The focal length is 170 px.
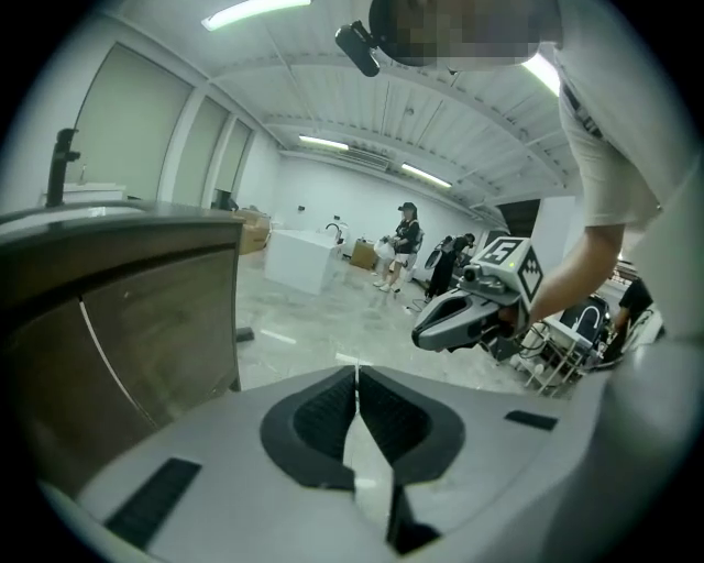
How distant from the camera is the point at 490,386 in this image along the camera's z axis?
1.147m

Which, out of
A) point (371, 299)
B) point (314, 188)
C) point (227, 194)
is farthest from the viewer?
point (314, 188)

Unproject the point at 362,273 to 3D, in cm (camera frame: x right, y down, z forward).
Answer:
(16.2, -21.1, 365.1)

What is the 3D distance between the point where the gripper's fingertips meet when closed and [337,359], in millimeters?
1050

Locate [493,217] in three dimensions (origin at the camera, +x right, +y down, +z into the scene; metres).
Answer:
(3.907, -1.862, 3.720)

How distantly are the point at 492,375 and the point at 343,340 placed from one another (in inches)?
64.42

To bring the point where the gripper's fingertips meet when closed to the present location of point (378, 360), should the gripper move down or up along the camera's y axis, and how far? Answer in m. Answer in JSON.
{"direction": "down", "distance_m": 0.525}

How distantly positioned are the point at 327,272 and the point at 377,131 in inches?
116.72

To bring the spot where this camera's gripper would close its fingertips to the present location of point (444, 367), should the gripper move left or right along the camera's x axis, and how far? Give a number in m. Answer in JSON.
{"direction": "right", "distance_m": 0.797}

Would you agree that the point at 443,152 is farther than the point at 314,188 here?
No

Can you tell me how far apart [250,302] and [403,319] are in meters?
1.695

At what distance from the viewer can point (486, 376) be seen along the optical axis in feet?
4.257

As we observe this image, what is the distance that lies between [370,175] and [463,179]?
2443 mm

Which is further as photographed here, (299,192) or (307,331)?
(299,192)

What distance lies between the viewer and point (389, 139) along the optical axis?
2.622 m

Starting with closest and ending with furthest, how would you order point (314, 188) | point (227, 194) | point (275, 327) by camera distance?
1. point (275, 327)
2. point (227, 194)
3. point (314, 188)

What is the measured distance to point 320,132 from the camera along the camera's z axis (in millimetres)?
2900

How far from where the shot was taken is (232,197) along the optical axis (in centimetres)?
309.8

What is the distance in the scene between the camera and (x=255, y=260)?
89.39 inches

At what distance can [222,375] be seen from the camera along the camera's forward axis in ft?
1.433

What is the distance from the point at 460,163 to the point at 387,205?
2.144 metres

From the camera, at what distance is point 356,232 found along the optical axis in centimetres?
460.3

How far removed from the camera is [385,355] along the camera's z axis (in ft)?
4.067

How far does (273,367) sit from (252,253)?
2336 millimetres

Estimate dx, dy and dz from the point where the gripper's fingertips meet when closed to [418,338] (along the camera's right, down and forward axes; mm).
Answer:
(62, 8, 61)

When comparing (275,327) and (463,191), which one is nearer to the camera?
(275,327)

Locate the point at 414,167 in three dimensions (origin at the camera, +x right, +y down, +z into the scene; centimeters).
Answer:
(123.0, -240.8, 295.4)
